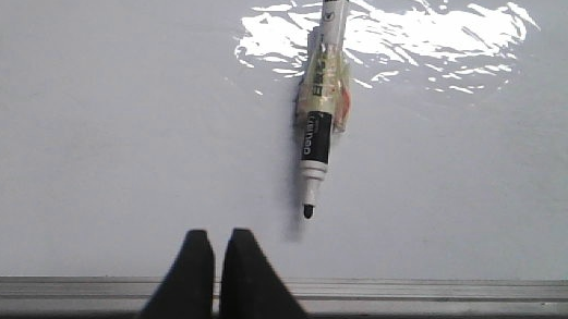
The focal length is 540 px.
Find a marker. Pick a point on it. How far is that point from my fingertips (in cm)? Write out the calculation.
Where the fingertips would meet: at (218, 268), depth: about 11.6 cm
Marker: at (324, 93), depth: about 28.0 cm
Forward = object depth - fingertip depth = 28.0 - 11.6 = 16.4 cm
Right of the fingertips: about 5.5 cm
Down from the fingertips: about -4.5 cm
Distance = sqrt(forward^2 + right^2 + down^2) = sqrt(16.4^2 + 5.5^2 + (-4.5)^2) = 17.9 cm
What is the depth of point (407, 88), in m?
0.318
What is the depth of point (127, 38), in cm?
31.3
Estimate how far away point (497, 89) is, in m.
0.325
